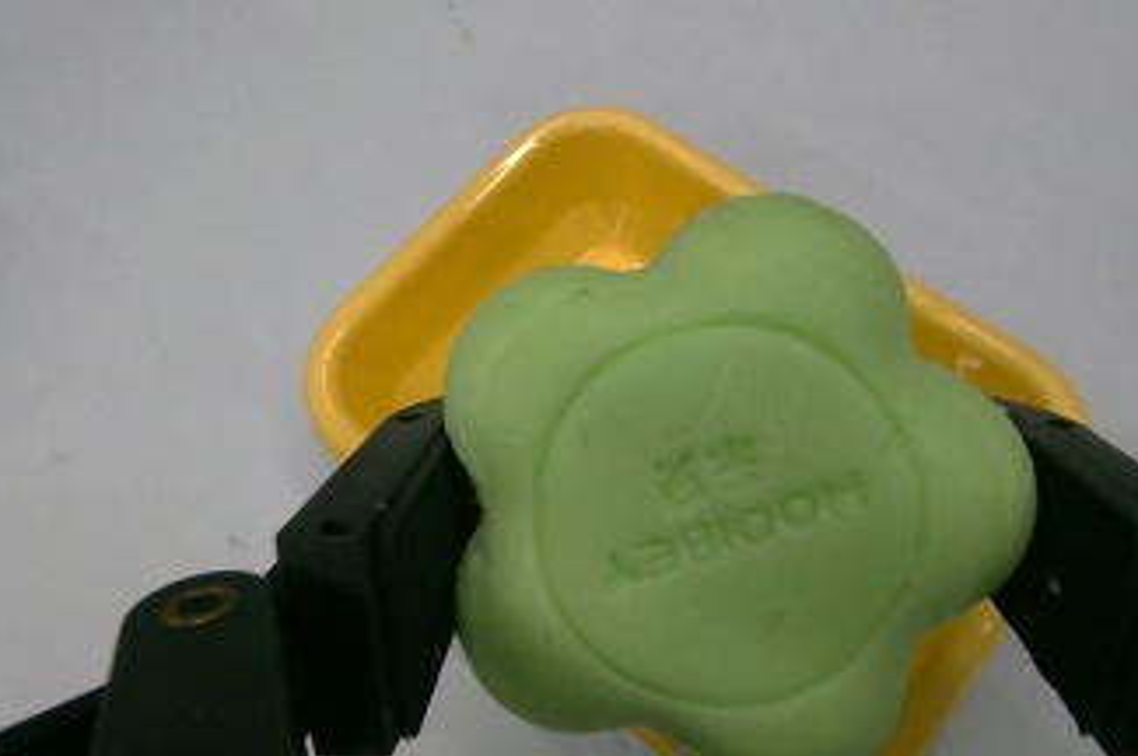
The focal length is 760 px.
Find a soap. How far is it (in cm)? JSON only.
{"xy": [754, 481], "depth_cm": 7.2}
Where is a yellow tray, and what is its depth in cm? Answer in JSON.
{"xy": [600, 183], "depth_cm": 17.0}
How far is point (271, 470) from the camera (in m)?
0.175
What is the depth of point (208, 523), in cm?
17.1
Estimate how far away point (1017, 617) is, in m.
0.086
